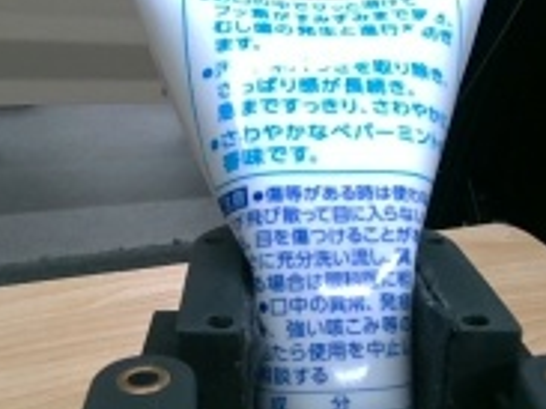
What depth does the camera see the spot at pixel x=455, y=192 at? Around 141.9 centimeters.
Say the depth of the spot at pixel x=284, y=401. Around 8.3 centimeters.
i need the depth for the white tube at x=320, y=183 Around 8.5 centimeters.
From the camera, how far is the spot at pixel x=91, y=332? Around 34.2 centimeters.
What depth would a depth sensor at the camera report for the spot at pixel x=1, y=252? Around 130.7 centimeters.
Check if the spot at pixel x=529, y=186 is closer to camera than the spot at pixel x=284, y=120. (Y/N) N.
